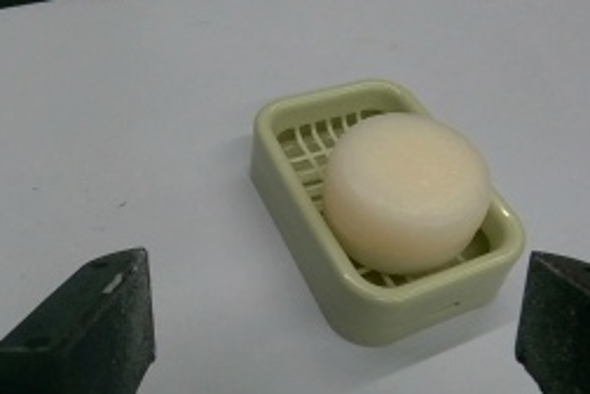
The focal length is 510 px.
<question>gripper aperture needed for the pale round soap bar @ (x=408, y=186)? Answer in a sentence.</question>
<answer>To grasp the pale round soap bar @ (x=408, y=186), the gripper must open about 0.063 metres.</answer>
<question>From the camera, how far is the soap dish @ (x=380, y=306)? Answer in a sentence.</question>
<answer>The camera's distance to the soap dish @ (x=380, y=306) comes out to 0.187 metres.</answer>
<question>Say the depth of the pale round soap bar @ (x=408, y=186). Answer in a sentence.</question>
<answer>The range from the camera to the pale round soap bar @ (x=408, y=186) is 0.191 metres.</answer>
